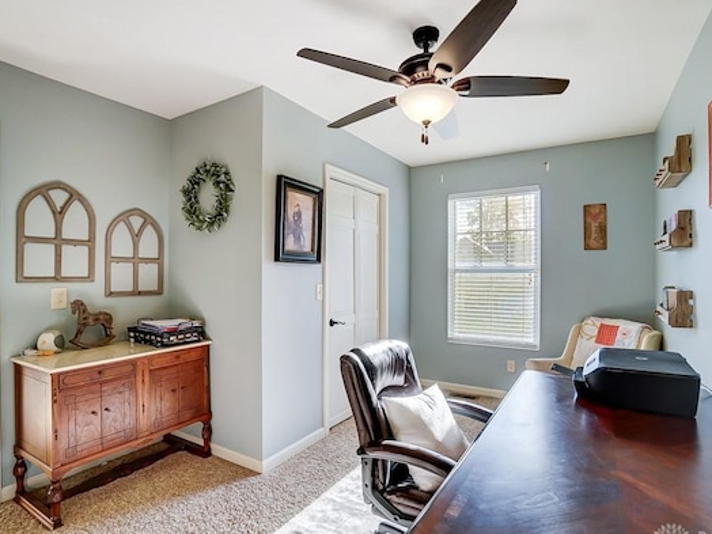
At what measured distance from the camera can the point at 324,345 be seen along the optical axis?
3044 millimetres

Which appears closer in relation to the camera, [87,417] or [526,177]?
[87,417]

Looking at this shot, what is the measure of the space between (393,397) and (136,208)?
2403 millimetres

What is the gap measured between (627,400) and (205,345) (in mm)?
2482

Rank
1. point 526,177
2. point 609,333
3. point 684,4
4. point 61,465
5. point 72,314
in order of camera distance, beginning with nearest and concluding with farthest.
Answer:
point 684,4 < point 61,465 < point 72,314 < point 609,333 < point 526,177

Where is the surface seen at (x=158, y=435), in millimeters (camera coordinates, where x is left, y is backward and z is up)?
(1253, -2462, -1072)

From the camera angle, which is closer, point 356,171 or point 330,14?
point 330,14

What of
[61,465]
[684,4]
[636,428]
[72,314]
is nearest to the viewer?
[636,428]

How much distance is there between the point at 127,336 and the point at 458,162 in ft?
11.4

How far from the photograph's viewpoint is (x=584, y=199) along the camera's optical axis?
3.51 metres

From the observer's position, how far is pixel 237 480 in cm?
240

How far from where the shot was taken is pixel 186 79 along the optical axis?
96.4 inches

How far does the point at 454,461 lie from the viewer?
144 cm

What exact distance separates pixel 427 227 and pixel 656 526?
12.4 feet

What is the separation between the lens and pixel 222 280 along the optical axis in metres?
2.72

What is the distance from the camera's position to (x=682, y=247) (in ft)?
6.67

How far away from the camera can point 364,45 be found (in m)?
2.06

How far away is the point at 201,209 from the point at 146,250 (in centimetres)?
58

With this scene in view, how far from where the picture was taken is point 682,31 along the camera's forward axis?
73.7 inches

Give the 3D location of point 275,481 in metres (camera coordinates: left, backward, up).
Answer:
(0.50, -2.39, -1.34)

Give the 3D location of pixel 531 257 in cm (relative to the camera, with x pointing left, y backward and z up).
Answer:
(-175, -376, 9)

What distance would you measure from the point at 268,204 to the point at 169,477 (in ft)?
6.07

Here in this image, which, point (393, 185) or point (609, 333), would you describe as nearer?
point (609, 333)
